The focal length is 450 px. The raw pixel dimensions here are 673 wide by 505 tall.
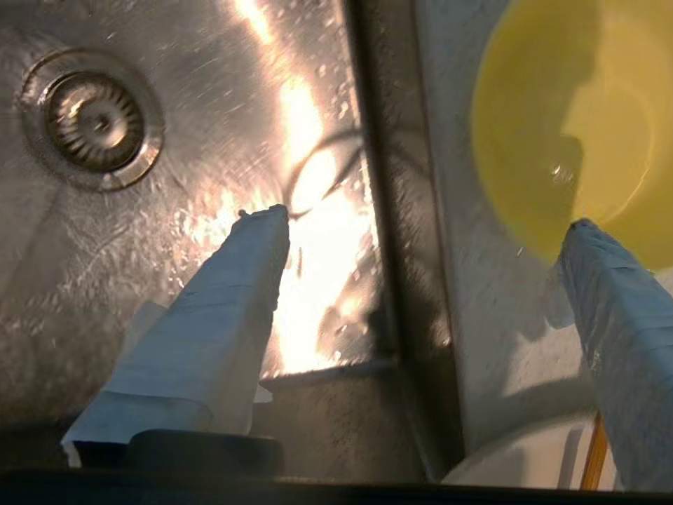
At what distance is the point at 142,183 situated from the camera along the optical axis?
0.43m

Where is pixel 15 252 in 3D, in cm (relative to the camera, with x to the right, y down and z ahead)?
(-29.2, 0.0, 44.1)

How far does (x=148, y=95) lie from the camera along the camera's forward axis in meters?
0.41

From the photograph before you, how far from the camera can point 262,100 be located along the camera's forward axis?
413 millimetres

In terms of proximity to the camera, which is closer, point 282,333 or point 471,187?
point 471,187

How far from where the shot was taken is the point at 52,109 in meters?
0.42

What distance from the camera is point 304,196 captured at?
16.78 inches

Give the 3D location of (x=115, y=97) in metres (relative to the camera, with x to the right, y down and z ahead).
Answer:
(-0.193, -0.136, 0.416)

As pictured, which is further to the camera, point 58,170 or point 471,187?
point 58,170

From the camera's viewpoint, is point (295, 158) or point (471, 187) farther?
point (295, 158)

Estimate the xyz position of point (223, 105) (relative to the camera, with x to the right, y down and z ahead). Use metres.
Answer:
(-0.100, -0.131, 0.416)

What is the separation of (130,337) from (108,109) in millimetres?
209

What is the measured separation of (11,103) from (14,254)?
0.440 ft

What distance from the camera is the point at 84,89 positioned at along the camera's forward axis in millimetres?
416

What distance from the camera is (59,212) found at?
43.4 cm

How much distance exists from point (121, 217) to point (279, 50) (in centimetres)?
20.8

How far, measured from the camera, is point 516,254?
0.21m

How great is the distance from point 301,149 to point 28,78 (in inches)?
9.45

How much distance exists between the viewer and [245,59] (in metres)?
0.41

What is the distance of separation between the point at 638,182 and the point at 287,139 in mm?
292

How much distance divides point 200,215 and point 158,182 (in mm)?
47
